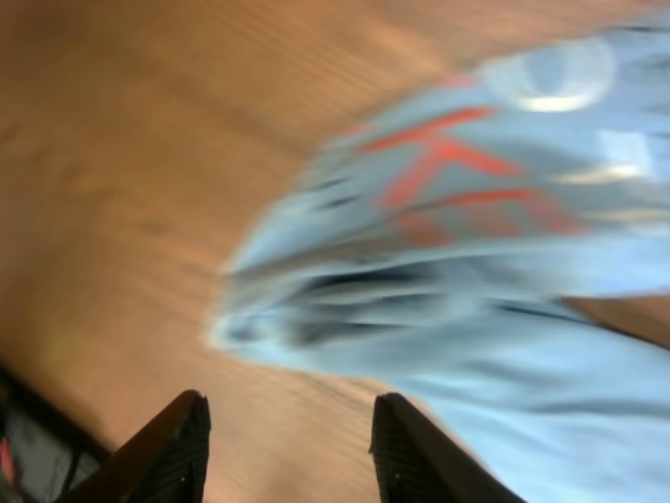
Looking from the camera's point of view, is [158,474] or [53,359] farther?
[53,359]

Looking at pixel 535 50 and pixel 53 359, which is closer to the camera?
pixel 535 50

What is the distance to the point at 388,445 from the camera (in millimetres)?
87

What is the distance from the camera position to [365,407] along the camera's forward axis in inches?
11.14

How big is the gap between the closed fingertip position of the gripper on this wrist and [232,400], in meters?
0.235

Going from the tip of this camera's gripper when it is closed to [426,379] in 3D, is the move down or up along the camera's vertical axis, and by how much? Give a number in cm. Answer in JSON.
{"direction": "down", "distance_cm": 3.9}

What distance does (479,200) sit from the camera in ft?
0.773

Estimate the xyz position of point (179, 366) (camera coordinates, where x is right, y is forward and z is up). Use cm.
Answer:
(-11.2, 31.6, -8.3)

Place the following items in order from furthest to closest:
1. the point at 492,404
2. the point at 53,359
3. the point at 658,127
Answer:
the point at 53,359, the point at 492,404, the point at 658,127

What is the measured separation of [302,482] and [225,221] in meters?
0.187

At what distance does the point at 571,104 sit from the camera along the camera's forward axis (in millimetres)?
215

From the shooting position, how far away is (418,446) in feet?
0.229

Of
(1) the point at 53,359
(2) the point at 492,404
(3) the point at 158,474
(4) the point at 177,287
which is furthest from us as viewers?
(1) the point at 53,359

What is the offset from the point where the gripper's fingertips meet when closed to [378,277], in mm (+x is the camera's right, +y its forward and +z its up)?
(34, 164, 20)

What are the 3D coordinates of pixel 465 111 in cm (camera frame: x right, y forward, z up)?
(6.3, 22.7, 6.8)

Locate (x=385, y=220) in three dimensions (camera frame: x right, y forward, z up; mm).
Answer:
(27, 250, 17)

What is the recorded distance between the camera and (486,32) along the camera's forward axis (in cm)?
21.6

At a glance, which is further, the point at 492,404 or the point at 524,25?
the point at 492,404

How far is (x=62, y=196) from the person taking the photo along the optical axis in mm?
308

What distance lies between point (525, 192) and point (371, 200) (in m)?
0.075

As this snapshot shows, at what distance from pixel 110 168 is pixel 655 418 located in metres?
0.342

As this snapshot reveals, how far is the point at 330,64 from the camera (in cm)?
23.7

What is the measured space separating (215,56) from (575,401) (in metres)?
0.270

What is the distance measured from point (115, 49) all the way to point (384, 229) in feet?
0.656

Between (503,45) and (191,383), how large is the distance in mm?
280

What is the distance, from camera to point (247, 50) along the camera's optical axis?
24.7cm

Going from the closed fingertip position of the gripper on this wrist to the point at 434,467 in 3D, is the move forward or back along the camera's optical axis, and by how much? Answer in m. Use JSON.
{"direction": "back", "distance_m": 0.031}
